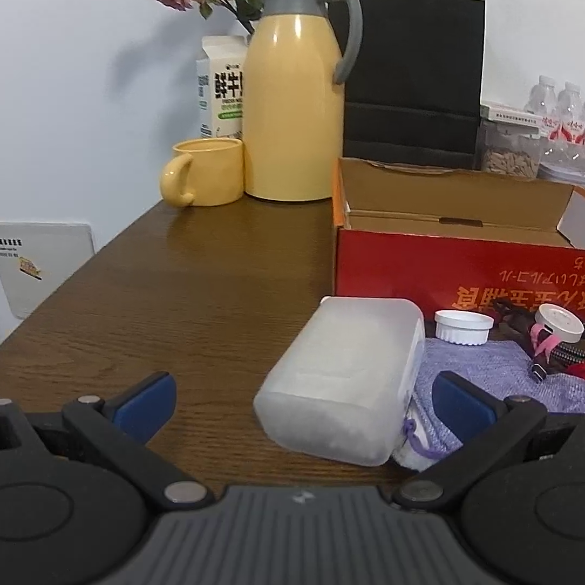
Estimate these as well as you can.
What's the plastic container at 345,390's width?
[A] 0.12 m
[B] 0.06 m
B

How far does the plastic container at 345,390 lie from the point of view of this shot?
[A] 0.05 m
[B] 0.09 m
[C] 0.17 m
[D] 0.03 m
C

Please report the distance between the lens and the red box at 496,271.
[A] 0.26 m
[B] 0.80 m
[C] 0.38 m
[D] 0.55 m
A

